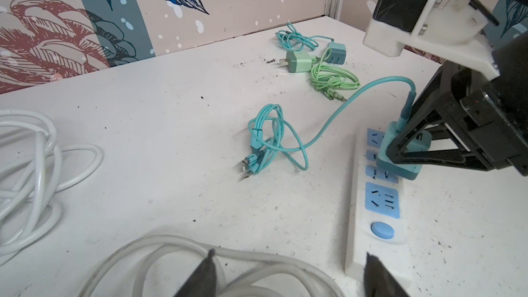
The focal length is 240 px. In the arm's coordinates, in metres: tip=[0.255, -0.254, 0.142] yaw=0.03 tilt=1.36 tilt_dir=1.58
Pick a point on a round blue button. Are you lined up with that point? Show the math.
Round blue button: pixel (382, 229)
Going straight down, the gripper lands: below the image
Offset right in the image ≈ 0.096 m
Offset up in the image ≈ 0.075 m
Image right, in the arm's axes = (cos(yaw), sin(yaw)) = (cos(0.03), sin(0.03)) = (1.000, 0.030)
Image up, in the arm's axes = (-sin(yaw), cos(yaw)) = (-0.030, 1.000)
Move = offset right × image right + offset up × image up = 0.096 × (1.000, 0.030) + 0.075 × (-0.030, 1.000) = (0.094, 0.078) m
Target = tip + move = (0.255, -0.254) + (0.094, 0.078) = (0.349, -0.176) m
Distance to move = √(0.094² + 0.078²) = 0.122 m
Lined up (within 0.02 m)? 0.122 ≥ 0.02, so no
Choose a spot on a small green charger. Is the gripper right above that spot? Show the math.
Small green charger: pixel (299, 64)
Going straight down, the gripper lands: below the image
Offset right in the image ≈ 0.037 m
Offset up in the image ≈ 0.402 m
Image right, in the arm's axes = (cos(yaw), sin(yaw)) = (cos(0.03), sin(0.03)) = (1.000, 0.030)
Image up, in the arm's axes = (-sin(yaw), cos(yaw)) = (-0.030, 1.000)
Move = offset right × image right + offset up × image up = 0.037 × (1.000, 0.030) + 0.402 × (-0.030, 1.000) = (0.025, 0.403) m
Target = tip + move = (0.255, -0.254) + (0.025, 0.403) = (0.280, 0.149) m
Distance to move = √(0.025² + 0.403²) = 0.404 m
Lined up (within 0.02 m)? 0.404 ≥ 0.02, so no
